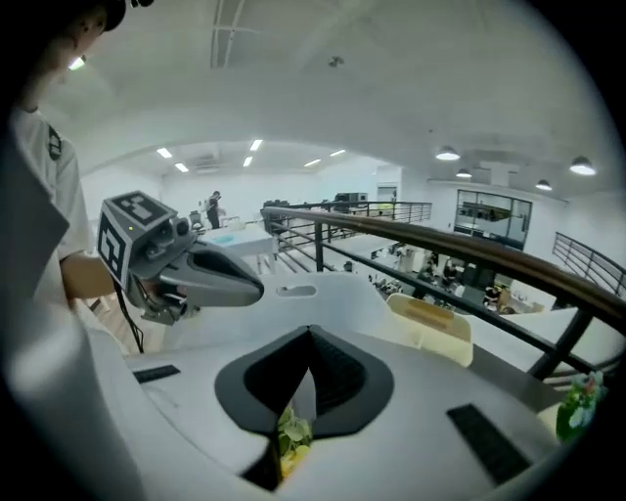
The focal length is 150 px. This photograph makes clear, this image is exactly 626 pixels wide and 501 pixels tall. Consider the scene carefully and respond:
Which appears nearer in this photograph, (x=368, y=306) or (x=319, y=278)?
(x=368, y=306)

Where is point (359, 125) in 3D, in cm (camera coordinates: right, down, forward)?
(98.0, -256.3, 246.3)

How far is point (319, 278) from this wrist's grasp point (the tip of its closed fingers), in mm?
172

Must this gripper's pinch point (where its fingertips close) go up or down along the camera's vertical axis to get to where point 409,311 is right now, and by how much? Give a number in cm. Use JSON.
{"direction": "down", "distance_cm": 10.3}

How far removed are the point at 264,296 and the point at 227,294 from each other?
0.518 ft

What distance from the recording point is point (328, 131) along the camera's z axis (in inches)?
92.45

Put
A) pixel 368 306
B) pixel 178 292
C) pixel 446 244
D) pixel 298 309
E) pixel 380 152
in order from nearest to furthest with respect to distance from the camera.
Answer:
1. pixel 178 292
2. pixel 368 306
3. pixel 298 309
4. pixel 446 244
5. pixel 380 152

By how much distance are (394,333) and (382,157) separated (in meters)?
4.452

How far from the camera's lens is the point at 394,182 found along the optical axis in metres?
4.454

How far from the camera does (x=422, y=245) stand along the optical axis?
46.9cm

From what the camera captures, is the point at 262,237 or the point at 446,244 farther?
the point at 262,237

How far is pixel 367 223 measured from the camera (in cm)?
67.7

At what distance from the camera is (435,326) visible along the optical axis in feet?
0.868

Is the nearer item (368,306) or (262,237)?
(368,306)

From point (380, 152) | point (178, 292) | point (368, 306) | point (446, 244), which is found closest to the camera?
point (178, 292)

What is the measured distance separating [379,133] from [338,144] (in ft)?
3.765

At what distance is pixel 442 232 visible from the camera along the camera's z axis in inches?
16.13

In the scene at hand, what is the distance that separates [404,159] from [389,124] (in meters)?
1.439

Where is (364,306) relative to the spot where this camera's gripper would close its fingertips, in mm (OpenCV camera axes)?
(92, 41, 119)

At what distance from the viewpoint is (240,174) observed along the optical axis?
4.934 metres

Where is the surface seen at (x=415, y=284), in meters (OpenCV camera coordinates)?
(0.410, 0.140, 0.512)

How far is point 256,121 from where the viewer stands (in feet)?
5.798

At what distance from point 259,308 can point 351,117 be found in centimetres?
348.4

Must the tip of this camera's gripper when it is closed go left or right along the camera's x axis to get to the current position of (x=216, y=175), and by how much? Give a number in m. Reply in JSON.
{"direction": "left", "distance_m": 3.568}

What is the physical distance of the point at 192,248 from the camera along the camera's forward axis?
0.140 metres

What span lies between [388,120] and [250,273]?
4200mm

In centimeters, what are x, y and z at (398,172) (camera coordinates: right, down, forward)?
(289.0, -256.2, 421.4)
